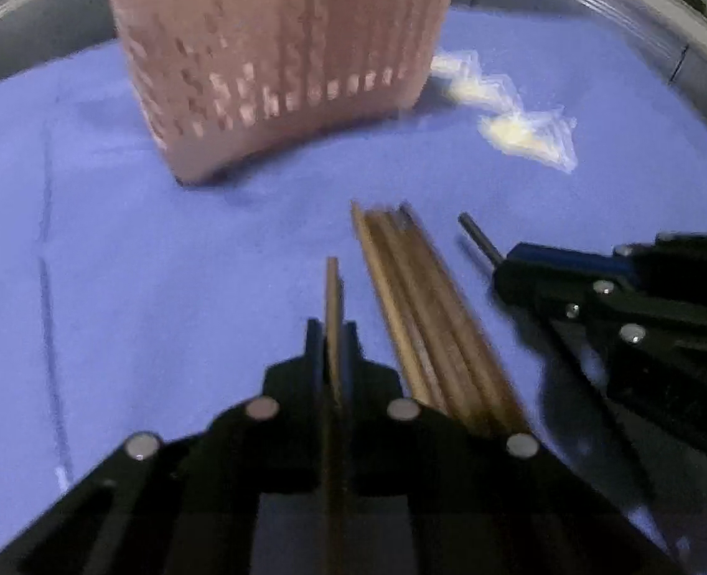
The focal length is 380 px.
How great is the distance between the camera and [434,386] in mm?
127

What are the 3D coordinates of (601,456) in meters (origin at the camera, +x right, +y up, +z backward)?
(0.105, -0.074, -0.127)

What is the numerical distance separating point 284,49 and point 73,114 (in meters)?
0.156

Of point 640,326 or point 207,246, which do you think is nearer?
point 640,326

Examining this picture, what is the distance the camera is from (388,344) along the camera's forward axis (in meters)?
0.142

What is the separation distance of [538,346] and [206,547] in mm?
144

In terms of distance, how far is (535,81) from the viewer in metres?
0.262

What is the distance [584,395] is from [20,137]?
1.119ft

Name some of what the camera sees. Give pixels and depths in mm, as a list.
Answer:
- pink perforated plastic holder (272, 50): 125 mm
- slim brown wooden chopstick (333, 300): 136 mm
- blue cloth (11, 256): 129 mm

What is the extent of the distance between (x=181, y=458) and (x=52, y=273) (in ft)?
0.388

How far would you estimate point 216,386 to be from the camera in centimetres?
12.5

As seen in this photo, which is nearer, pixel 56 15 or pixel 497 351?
pixel 497 351

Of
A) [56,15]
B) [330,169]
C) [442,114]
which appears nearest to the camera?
[330,169]

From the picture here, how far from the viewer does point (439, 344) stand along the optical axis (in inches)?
5.34

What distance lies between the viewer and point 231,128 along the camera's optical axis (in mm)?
147

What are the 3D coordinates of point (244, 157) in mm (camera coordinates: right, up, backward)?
(-50, 60, -167)

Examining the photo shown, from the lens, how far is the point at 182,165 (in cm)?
14.9

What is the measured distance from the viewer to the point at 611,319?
91mm
